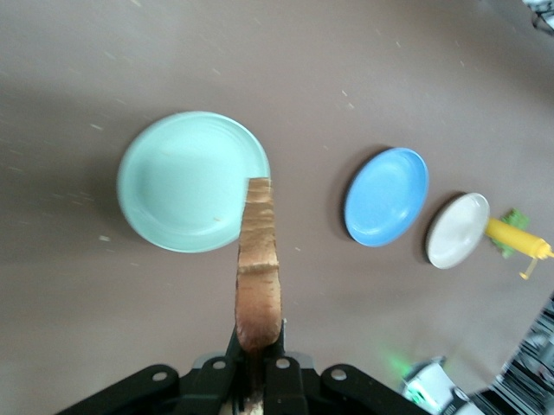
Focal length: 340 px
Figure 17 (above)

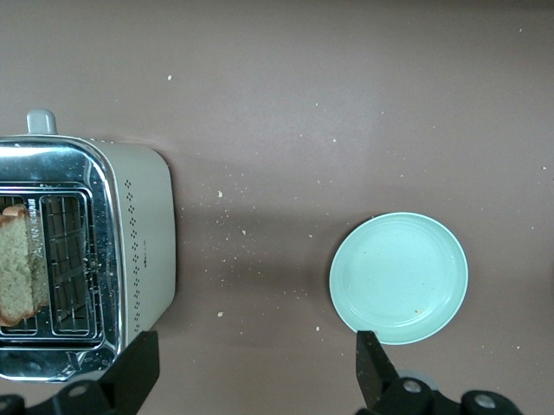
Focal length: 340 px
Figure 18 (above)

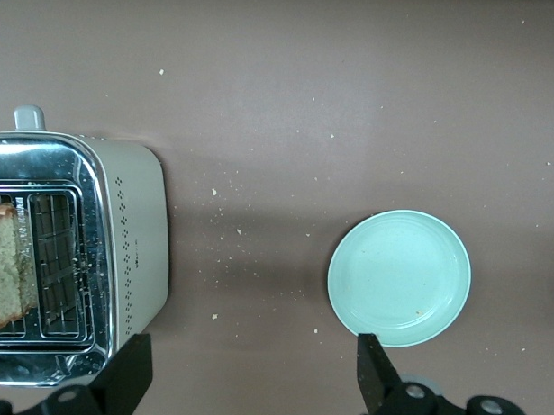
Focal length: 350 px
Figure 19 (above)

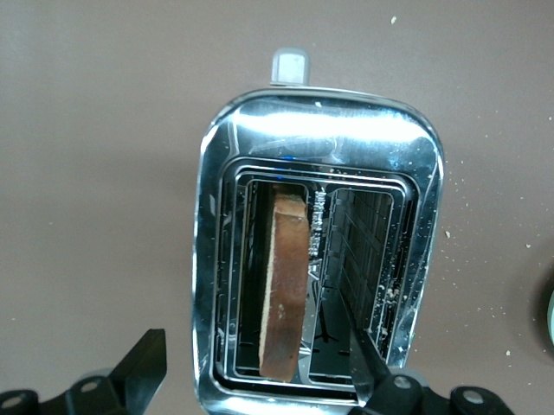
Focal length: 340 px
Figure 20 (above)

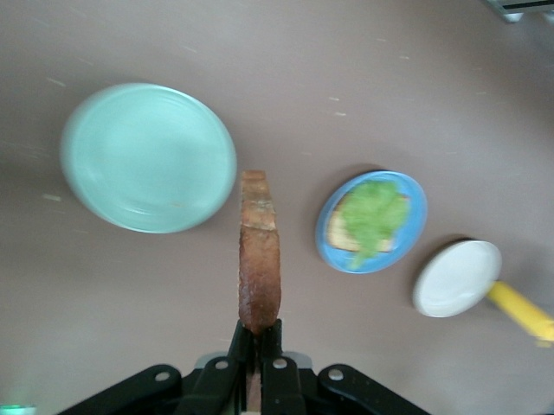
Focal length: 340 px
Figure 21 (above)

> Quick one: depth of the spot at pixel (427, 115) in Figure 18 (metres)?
0.469
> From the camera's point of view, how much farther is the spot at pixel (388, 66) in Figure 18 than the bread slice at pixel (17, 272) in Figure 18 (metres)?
0.156
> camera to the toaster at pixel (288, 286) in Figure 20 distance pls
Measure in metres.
0.168
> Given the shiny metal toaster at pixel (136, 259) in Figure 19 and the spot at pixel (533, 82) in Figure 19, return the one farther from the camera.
spot at pixel (533, 82) in Figure 19
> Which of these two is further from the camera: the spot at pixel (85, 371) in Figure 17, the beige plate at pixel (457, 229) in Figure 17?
beige plate at pixel (457, 229) in Figure 17
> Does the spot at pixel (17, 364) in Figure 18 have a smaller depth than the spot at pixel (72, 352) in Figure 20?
yes
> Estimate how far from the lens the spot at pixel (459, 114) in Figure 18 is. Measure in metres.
0.468
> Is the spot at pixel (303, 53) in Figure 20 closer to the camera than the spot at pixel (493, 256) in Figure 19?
yes
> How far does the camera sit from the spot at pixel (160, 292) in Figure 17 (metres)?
0.519
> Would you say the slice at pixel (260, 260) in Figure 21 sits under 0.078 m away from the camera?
no
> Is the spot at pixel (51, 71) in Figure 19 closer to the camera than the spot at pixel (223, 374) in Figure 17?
no
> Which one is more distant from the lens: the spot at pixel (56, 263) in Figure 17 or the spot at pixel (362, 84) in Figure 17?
spot at pixel (362, 84) in Figure 17
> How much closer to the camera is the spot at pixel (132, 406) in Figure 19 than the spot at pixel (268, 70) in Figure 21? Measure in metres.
0.303
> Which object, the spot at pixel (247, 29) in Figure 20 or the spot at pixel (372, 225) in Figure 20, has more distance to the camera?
spot at pixel (247, 29) in Figure 20
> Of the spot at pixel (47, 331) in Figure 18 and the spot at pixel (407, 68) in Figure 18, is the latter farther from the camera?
yes
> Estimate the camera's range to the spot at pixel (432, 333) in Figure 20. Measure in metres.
0.425
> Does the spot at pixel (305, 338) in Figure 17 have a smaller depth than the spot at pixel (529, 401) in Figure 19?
no
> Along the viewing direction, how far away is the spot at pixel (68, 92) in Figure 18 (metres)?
0.471
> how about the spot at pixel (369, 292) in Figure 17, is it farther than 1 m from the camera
no
